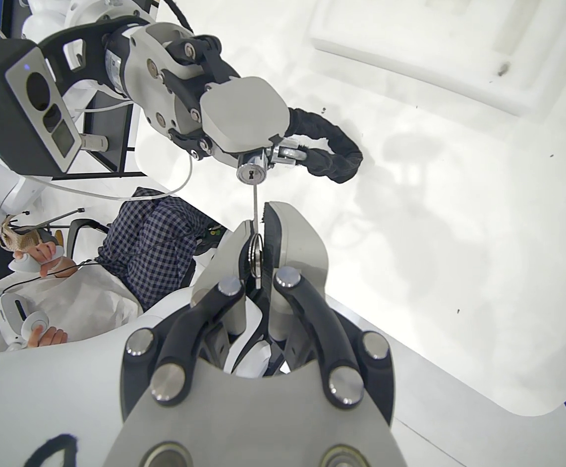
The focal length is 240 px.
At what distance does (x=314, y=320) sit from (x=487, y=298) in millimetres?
407

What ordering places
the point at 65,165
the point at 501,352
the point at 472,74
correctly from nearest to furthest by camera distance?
the point at 65,165, the point at 472,74, the point at 501,352

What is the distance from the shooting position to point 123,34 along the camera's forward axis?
143 mm

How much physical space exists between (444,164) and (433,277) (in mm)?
172

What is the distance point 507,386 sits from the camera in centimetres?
36.4

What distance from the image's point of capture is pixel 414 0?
274 millimetres

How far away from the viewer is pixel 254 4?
37.8 cm

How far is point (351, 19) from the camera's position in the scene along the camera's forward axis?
30.4cm

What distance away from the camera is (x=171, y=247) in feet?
2.519

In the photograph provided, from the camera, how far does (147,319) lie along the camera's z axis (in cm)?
38.3

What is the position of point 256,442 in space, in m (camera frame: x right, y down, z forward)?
(-0.006, 0.045, 0.050)

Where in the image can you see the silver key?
(256, 200)

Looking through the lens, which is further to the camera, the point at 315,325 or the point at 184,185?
the point at 184,185

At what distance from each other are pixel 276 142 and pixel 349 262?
33.5cm

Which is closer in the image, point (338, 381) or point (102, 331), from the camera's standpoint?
point (338, 381)

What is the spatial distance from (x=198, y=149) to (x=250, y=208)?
0.316 metres

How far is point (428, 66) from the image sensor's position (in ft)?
0.926

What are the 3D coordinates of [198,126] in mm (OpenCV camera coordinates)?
(-66, -81, 171)
